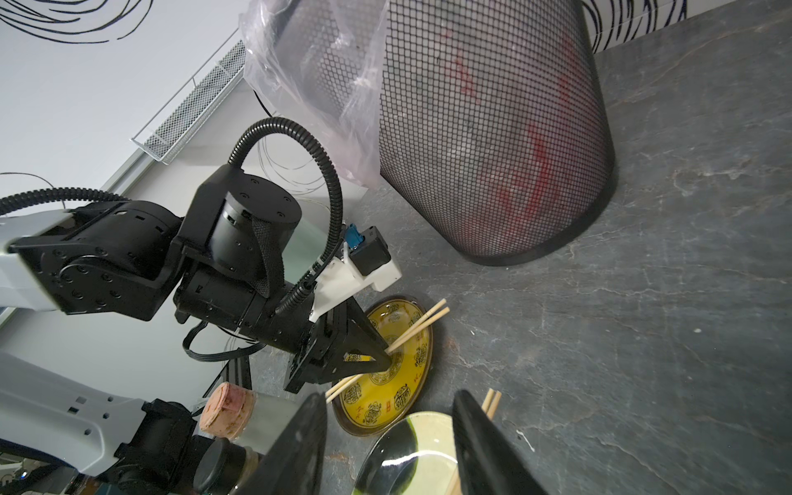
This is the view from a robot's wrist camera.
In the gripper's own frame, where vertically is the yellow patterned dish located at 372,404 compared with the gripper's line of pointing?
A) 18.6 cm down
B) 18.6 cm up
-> A)
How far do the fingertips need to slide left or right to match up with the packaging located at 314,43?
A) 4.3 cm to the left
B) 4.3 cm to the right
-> A)
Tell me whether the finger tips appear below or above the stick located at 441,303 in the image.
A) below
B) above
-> A)
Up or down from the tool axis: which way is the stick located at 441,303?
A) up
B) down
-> B)
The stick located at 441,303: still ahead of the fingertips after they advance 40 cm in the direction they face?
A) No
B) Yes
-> A)
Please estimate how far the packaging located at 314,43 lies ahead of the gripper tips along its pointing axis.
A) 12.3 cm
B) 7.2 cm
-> A)
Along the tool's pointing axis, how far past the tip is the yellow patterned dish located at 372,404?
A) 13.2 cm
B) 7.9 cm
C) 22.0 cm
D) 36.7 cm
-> A)
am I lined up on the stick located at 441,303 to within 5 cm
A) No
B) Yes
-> A)
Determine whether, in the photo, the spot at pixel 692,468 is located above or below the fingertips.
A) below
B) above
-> A)
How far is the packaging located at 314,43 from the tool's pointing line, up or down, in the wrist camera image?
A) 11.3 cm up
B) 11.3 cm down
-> A)
